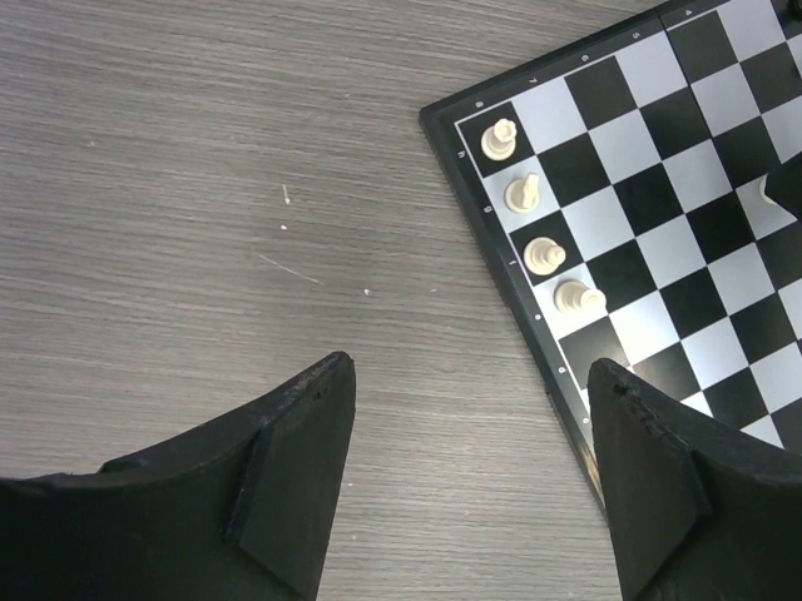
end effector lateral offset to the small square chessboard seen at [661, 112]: 10.2 centimetres right
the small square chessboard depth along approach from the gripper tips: 18.8 centimetres
